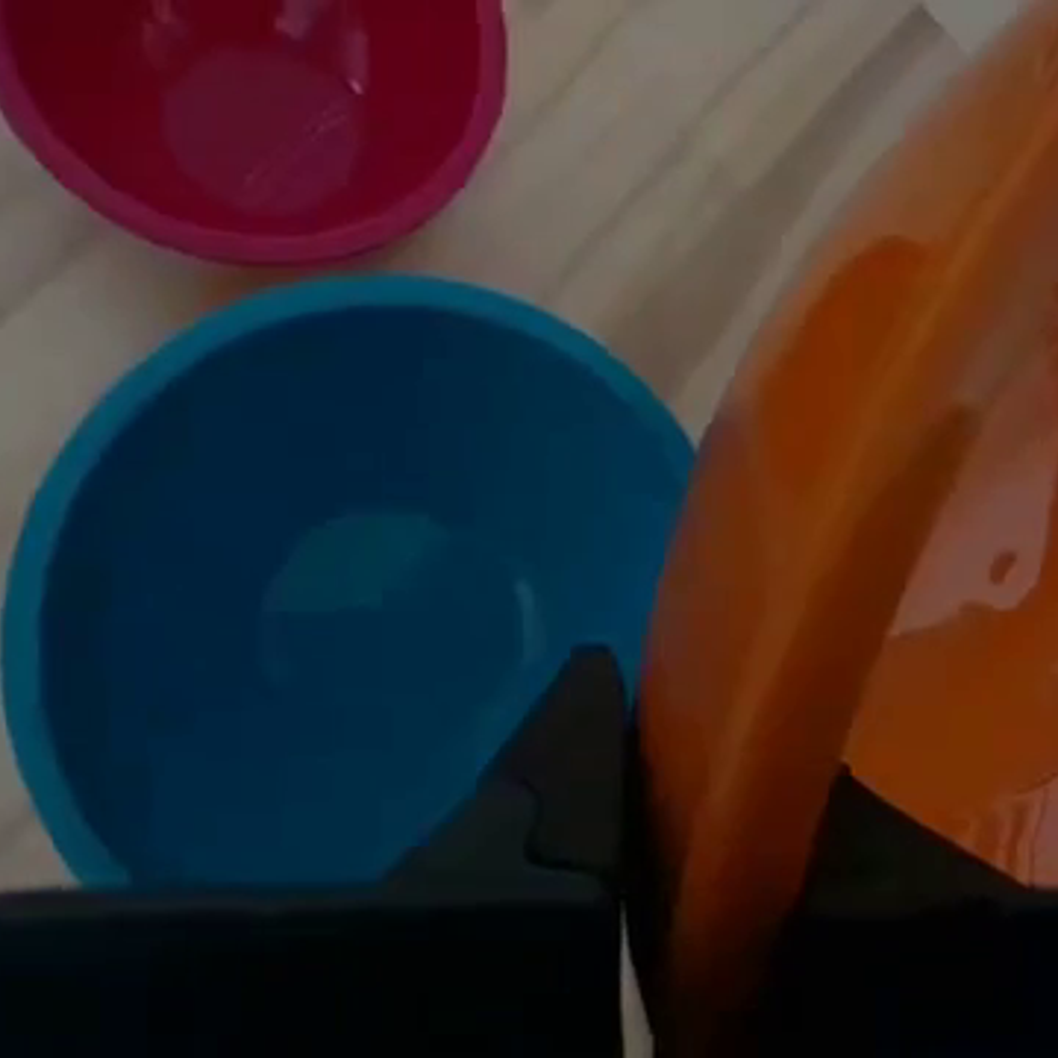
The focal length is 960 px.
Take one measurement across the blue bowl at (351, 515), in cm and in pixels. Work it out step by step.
Physical span ≈ 15.0 cm
Edges: (36, 800), (599, 347)
Span in the image = √((599 − 36)² + (800 − 347)²) = 723 px
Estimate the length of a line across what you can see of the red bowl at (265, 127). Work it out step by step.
Physical span ≈ 10.6 cm
Edges: (16, 132), (492, 132)
Span in the image = 492 − 16 = 476 px
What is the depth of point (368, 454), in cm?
24.3
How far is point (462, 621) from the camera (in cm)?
26.6
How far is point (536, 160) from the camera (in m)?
0.291
